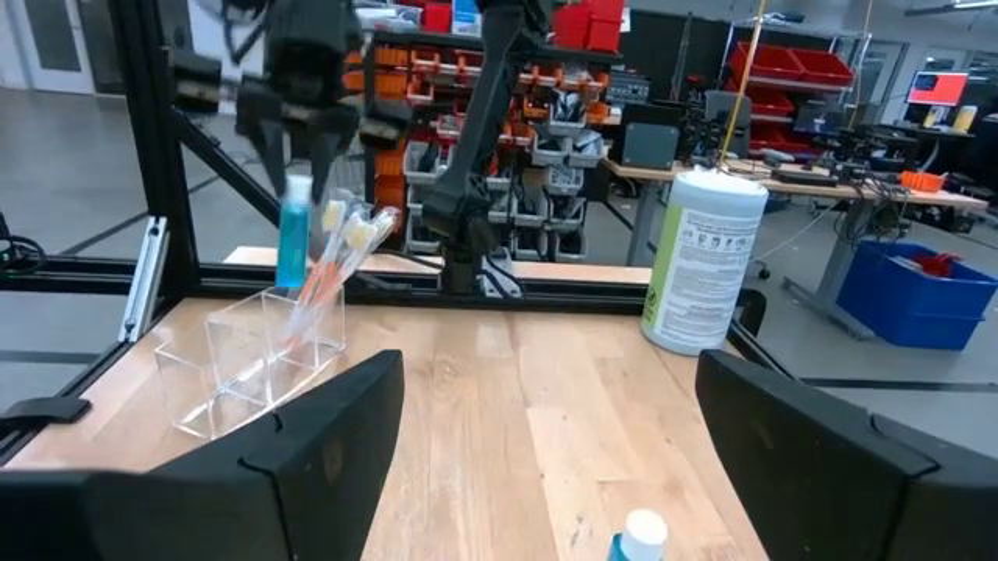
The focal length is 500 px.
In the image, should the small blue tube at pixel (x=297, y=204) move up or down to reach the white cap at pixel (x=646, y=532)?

down

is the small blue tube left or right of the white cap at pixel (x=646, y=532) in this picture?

left

